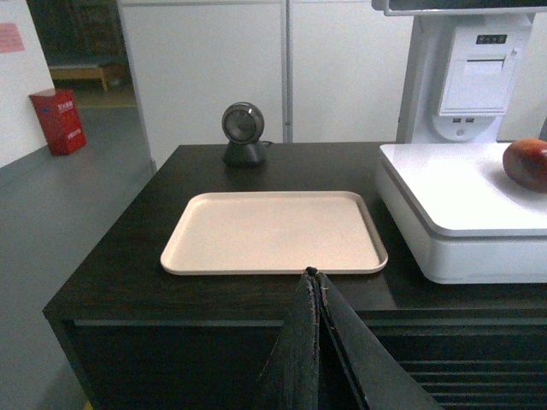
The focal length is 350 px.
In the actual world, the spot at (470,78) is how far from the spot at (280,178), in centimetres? 37.9 centimetres
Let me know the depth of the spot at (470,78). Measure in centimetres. 58.4 centimetres
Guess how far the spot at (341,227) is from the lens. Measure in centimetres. 53.1 centimetres
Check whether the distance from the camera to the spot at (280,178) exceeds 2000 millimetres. nope
